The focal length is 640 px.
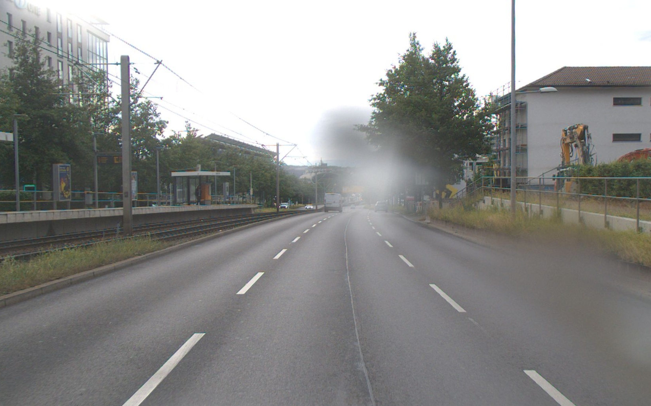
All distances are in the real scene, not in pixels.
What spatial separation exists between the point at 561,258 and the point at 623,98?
168 ft

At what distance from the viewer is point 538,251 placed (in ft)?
56.9

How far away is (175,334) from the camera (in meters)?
7.52

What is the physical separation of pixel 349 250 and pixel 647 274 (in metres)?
9.96

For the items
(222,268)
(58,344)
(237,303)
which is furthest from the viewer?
(222,268)

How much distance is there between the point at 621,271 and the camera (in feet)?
39.9

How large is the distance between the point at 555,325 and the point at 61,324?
247 inches

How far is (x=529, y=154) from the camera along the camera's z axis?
198ft

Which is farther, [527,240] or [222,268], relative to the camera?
[527,240]

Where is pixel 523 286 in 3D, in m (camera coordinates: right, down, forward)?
(3.80, 1.53, 12.09)

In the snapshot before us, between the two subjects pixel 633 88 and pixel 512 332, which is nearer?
pixel 512 332

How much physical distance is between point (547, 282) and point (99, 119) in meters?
57.9

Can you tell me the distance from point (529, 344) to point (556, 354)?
54 cm

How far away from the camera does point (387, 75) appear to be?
225 feet

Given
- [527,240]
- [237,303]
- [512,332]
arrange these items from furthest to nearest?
[527,240] > [237,303] > [512,332]

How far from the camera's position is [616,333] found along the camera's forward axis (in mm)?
7707

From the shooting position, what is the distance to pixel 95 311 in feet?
29.5

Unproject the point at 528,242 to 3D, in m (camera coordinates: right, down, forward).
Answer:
(5.90, 1.11, 18.34)

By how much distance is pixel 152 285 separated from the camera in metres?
11.7

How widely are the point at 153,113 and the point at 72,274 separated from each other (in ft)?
222

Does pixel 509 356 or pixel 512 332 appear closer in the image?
pixel 509 356

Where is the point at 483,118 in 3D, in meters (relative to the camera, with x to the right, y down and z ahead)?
(10.48, -5.34, 41.88)

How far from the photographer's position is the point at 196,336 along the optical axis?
749 cm
